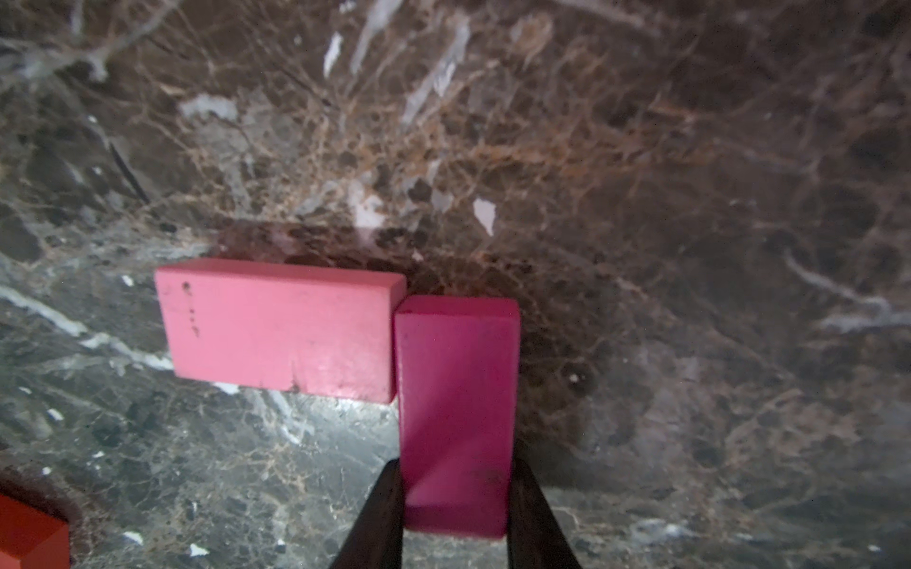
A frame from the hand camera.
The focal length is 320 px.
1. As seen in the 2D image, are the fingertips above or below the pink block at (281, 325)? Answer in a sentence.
In the 2D image, the fingertips are below the pink block at (281, 325).
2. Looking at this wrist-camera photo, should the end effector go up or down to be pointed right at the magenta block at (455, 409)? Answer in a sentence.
In the gripper's camera frame, the direction toward the magenta block at (455, 409) is up.
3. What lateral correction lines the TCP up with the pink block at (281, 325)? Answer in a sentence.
The sideways correction needed to align the end effector with the pink block at (281, 325) is 4 centimeters to the left.
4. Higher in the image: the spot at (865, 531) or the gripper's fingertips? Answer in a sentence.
The gripper's fingertips are higher in the image.
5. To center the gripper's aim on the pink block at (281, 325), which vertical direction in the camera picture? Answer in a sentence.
Seen from the hand camera, aiming at the pink block at (281, 325) calls for a shift up.
